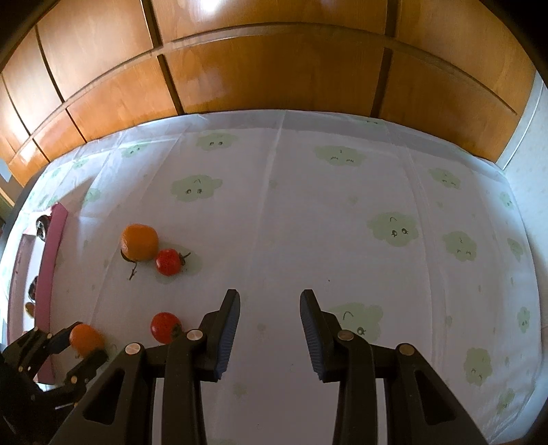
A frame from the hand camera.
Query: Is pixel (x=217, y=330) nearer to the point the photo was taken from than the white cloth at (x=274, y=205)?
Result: Yep
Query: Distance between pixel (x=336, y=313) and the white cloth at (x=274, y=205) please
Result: 12.4 cm
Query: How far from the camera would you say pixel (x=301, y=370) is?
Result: 14.2 cm
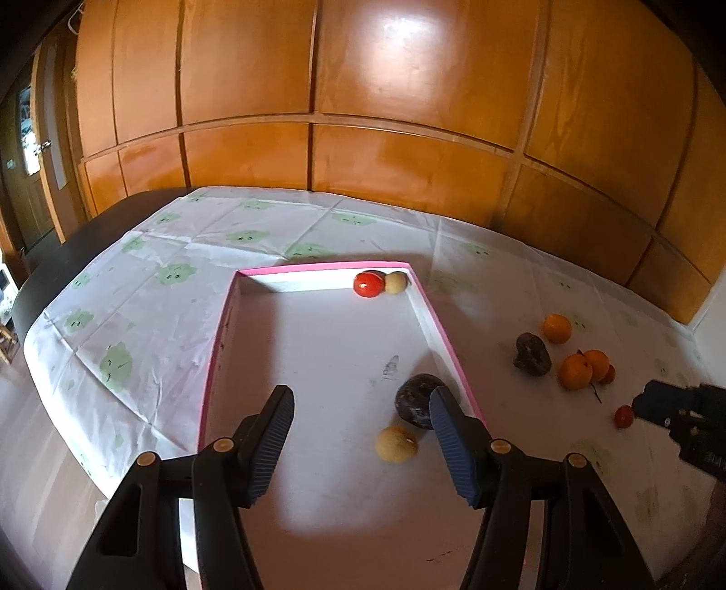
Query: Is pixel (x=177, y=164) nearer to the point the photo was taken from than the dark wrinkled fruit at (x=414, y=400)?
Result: Nope
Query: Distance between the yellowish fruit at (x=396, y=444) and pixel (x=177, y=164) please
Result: 79.7 cm
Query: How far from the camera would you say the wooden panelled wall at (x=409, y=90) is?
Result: 34.7 cm
